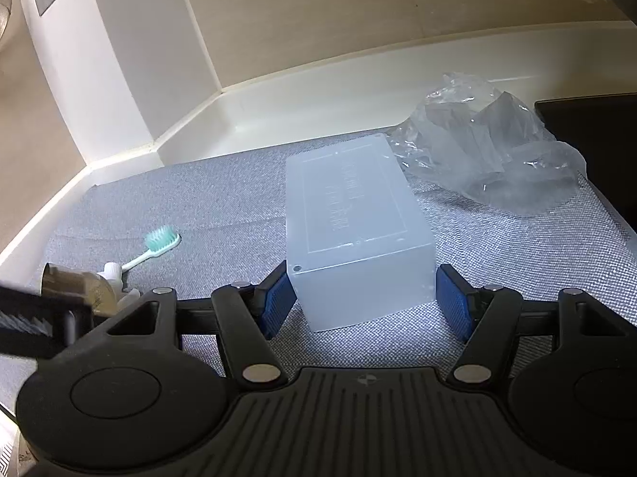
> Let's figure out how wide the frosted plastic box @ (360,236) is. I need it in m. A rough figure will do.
Maybe 0.05 metres.
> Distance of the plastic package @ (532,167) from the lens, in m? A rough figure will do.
It's 0.16 metres away.
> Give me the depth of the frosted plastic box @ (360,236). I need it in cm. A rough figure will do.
13 centimetres.
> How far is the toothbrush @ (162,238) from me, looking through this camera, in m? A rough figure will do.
Close to 0.24 metres.
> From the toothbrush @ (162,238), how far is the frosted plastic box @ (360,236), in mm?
~190 millimetres
